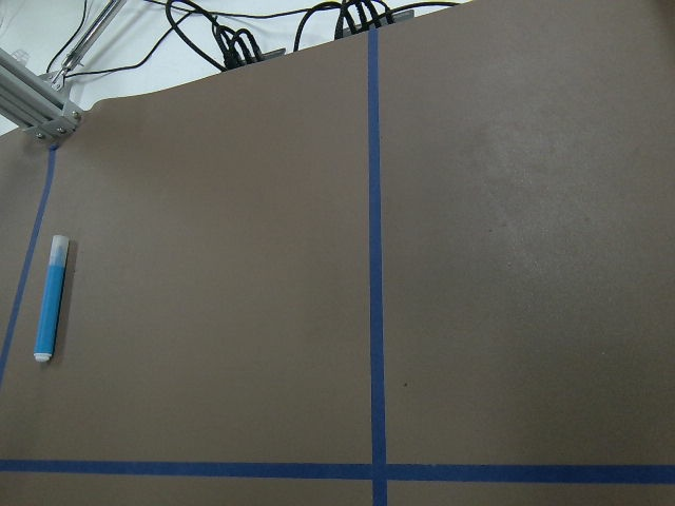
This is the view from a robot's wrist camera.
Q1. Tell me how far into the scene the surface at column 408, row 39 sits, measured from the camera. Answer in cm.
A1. The surface at column 408, row 39 sits about 46.4 centimetres away.

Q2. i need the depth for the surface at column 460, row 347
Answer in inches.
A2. 13.6 inches from the camera.

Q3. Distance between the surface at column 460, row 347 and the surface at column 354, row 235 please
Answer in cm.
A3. It's about 12.5 centimetres.

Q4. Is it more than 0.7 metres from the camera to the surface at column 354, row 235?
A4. No.

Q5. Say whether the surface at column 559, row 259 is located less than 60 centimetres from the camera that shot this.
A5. Yes.

